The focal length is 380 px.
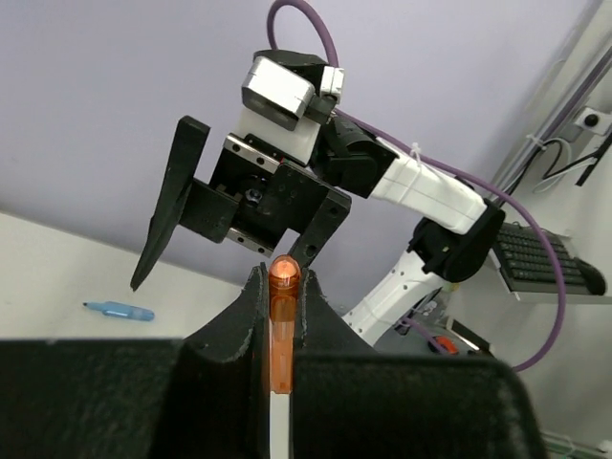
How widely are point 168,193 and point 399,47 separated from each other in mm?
565

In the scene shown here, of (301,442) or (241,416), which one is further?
(241,416)

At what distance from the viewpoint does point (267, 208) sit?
11.63 inches

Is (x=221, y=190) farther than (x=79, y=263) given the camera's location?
No

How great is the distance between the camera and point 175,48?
65.7 cm

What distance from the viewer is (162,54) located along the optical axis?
66.2cm

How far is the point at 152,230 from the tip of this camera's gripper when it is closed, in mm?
150

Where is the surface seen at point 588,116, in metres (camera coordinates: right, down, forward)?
(0.530, -0.216, 0.690)

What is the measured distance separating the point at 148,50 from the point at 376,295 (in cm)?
57.8

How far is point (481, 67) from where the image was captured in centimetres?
68.1

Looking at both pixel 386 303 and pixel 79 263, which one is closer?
pixel 386 303

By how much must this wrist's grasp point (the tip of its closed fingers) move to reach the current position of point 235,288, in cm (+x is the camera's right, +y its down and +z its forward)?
(-15.2, 11.1, 70.8)

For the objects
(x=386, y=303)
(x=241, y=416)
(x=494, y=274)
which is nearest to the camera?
(x=241, y=416)

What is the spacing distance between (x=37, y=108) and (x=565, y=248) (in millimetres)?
1201

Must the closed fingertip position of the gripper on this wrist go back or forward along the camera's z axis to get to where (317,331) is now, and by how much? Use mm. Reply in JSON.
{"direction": "back", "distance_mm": 64}

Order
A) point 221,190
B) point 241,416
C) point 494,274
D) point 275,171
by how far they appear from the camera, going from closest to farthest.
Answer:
point 241,416 → point 275,171 → point 221,190 → point 494,274

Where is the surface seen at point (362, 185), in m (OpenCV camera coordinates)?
(0.059, -0.047, 0.377)

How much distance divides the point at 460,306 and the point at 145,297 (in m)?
0.801

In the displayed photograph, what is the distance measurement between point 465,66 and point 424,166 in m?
0.380

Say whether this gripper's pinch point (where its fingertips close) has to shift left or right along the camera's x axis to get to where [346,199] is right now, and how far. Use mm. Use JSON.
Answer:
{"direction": "right", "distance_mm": 37}

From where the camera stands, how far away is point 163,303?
0.734 metres

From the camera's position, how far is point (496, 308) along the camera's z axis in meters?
1.059

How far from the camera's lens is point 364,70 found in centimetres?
68.0

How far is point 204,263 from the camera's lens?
2.919 feet

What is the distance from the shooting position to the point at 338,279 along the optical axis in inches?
36.64

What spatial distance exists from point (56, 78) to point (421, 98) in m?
0.677

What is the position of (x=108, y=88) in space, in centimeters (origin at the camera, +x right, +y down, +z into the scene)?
(-36.4, -26.7, 68.8)
